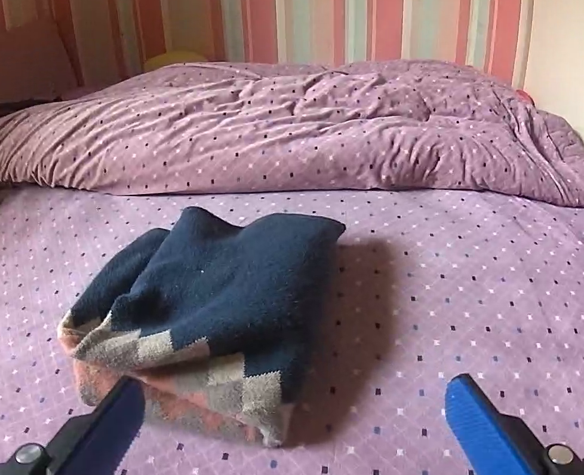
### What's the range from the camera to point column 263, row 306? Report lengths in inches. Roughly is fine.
15 in.

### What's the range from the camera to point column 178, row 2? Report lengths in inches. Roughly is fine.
54 in.

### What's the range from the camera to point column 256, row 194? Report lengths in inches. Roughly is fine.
30 in.

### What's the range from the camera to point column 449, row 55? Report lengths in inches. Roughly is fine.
54 in.

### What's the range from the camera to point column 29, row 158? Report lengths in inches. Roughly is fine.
31 in.

